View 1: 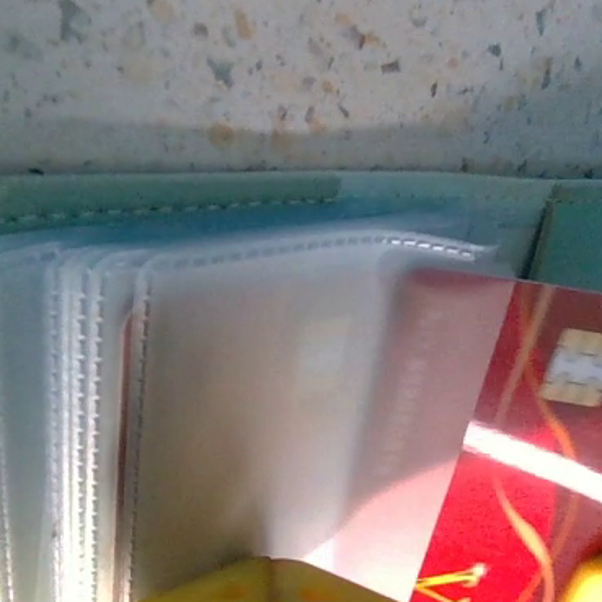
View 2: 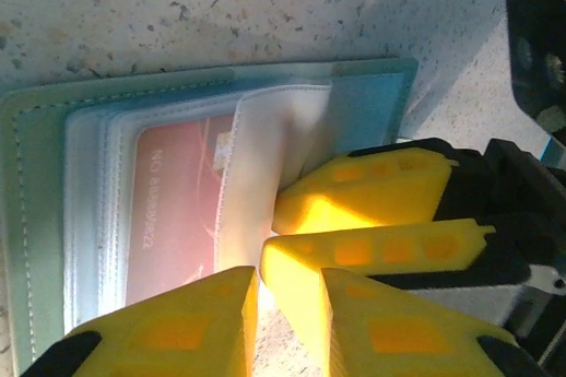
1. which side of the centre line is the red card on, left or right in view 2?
left
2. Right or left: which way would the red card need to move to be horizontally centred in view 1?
left
